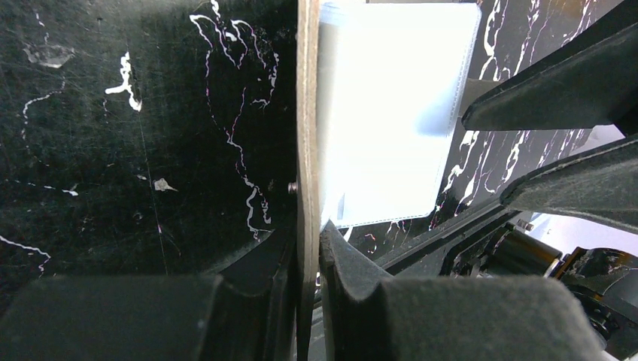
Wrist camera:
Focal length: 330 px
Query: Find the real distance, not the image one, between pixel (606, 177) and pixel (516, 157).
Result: 25 cm
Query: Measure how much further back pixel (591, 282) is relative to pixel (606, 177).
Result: 20 cm
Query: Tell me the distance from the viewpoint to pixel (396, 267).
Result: 26 cm
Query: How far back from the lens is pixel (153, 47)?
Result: 9 cm
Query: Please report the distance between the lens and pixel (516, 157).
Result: 32 cm
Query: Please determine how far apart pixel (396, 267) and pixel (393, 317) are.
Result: 24 cm
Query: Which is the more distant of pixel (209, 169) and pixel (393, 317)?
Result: pixel (209, 169)
